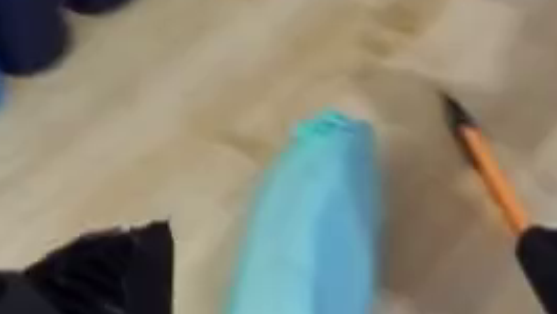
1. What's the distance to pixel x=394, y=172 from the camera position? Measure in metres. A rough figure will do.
0.58 m.
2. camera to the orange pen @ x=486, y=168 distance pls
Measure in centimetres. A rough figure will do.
58 cm.
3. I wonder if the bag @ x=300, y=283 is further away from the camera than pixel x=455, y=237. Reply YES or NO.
NO.
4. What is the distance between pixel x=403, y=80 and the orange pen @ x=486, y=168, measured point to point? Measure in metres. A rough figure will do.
0.10 m.
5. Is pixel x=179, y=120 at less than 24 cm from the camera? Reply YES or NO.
NO.
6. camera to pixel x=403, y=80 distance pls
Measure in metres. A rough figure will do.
0.63 m.
